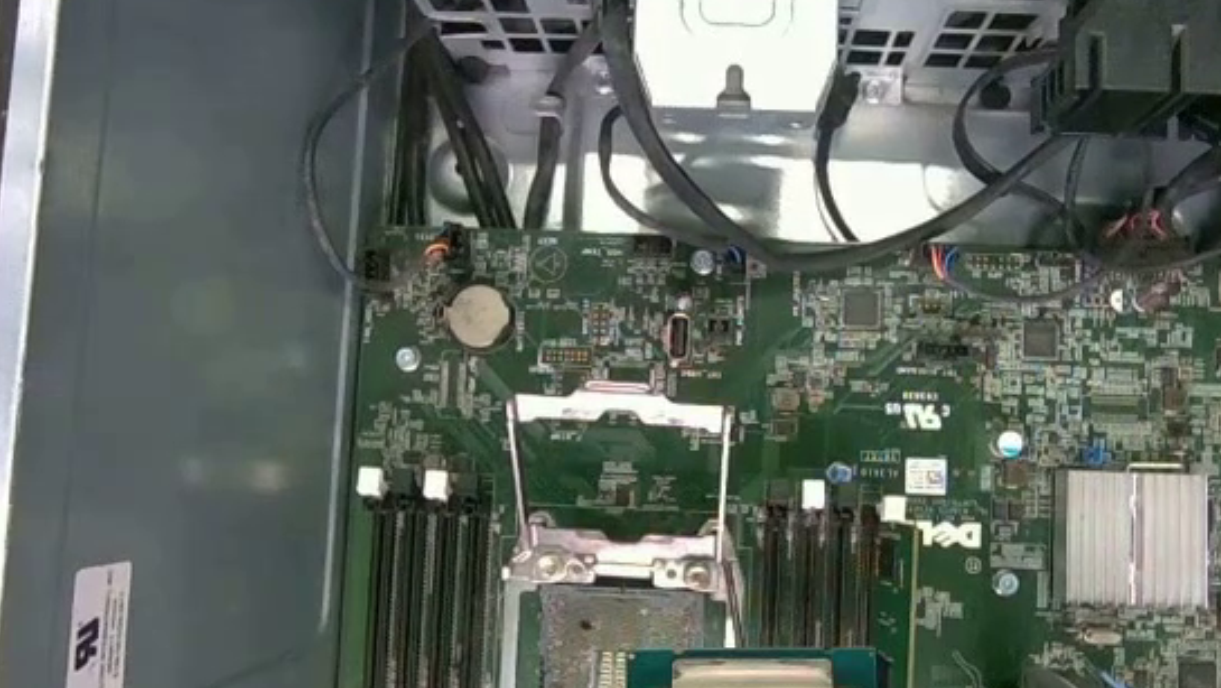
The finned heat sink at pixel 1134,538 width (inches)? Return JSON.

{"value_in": 2}

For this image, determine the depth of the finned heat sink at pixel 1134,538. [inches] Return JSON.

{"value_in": 11}

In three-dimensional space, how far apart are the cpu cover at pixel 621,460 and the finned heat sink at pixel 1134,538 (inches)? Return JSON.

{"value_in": 6}

